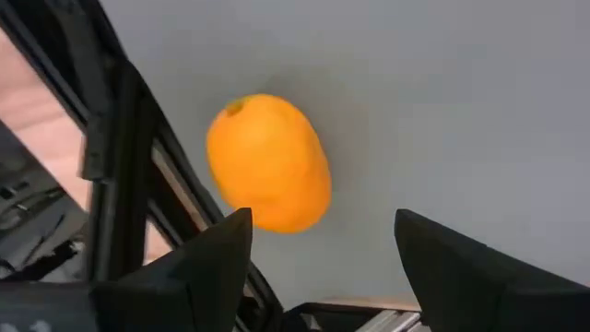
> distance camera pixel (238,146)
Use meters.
0.13 m
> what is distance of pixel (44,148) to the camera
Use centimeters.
25 cm
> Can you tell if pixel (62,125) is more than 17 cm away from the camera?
yes
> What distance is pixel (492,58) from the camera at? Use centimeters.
12 cm
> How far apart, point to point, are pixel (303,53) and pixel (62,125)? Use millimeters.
201 mm
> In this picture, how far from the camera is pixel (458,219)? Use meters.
0.18 m
